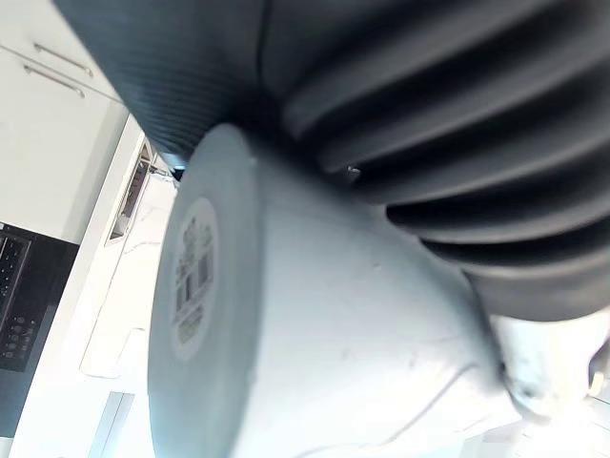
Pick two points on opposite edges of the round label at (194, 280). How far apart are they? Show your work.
Actual span ~ 4.1 cm
Endpoints: (188, 359), (202, 198)
Apparent span = sqrt((202 - 188)**2 + (359 - 198)**2) = 162 px
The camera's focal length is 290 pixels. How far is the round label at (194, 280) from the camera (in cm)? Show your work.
Distance = focal length * actual span / apparent span = 290 * 4.1 / 162 = 7.3 cm
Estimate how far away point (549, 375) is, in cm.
7.6
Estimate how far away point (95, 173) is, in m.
0.808
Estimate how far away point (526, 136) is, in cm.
5.1
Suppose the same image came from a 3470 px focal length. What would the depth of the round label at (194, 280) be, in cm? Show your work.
Distance = focal length * actual span / apparent span = 3470 * 4.1 / 162 = 87.8 cm
